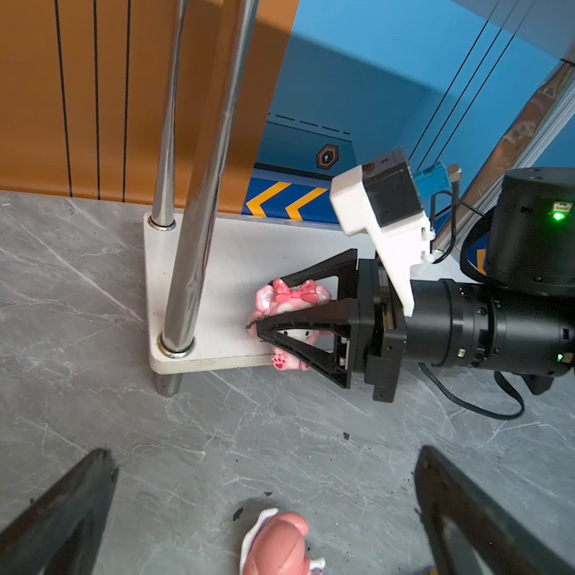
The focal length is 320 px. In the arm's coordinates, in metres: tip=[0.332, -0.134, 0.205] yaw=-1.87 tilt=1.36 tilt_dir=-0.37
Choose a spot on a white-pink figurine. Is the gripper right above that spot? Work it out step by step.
White-pink figurine: at (301, 293)
Where the gripper would land: below the image
Gap right in the image ≈ 0.055 m
Gap up in the image ≈ 0.155 m
Image right, in the arm's axes = (cos(yaw), sin(yaw)) = (cos(-1.87), sin(-1.87)) = (-0.295, -0.956)
Image up, in the arm's axes = (-sin(yaw), cos(yaw)) = (0.956, -0.295)
Move = gap right · image right + gap up · image up = 0.055 · (-0.295, -0.956) + 0.155 · (0.956, -0.295) = (0.132, -0.098) m
Target = tip + move = (0.332, -0.134) + (0.132, -0.098) = (0.464, -0.232) m
Length of the move = √(0.132² + (-0.098)²) = 0.164 m
Lined up (within 0.02 m)? 0.164 ≥ 0.02, so no
